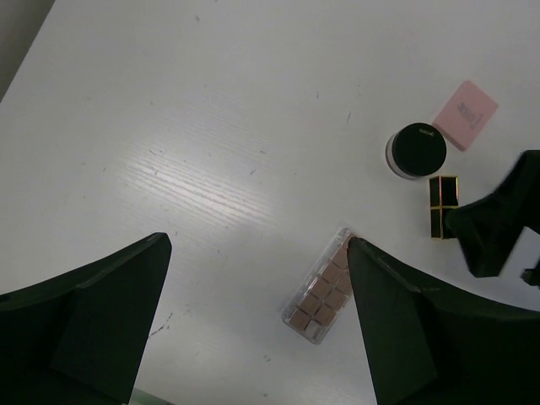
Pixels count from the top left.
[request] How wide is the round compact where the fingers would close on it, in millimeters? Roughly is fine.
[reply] About 67 mm.
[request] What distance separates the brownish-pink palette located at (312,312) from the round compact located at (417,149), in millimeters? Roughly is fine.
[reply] About 219 mm.
